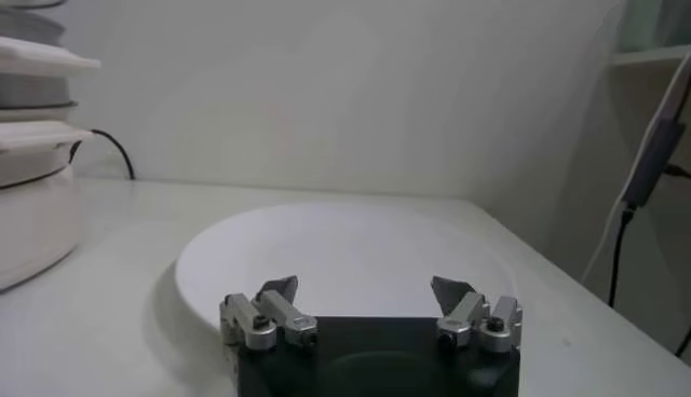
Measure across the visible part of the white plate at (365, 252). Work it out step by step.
Actual size: about 31.2 cm
Opposite edges: (176, 269), (490, 253)
Size in the image = sqrt((490 - 176)^2 + (269 - 253)^2) = 314 px
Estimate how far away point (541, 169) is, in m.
0.689
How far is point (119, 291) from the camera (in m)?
0.305
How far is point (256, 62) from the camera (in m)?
0.595
